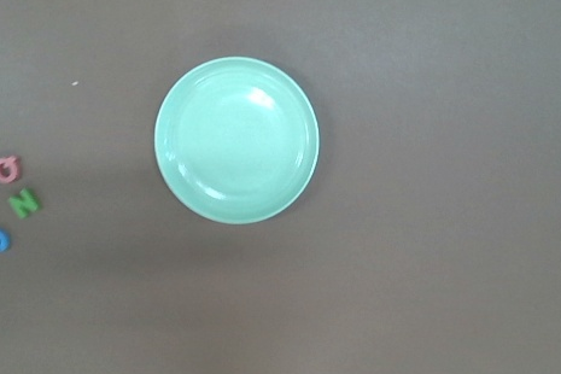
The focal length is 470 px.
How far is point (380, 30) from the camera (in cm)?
54.0
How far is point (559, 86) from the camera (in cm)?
54.4
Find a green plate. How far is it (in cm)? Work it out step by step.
Location: (238, 134)
Endpoints: (236, 57), (236, 223)
Span in pixels = 223 - 57 = 166 px
Real span ~ 19.8 cm
Depth = focal length * real span / span in pixels = 470 * 19.8 / 166 = 56.1 cm
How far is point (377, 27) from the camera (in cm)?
53.9
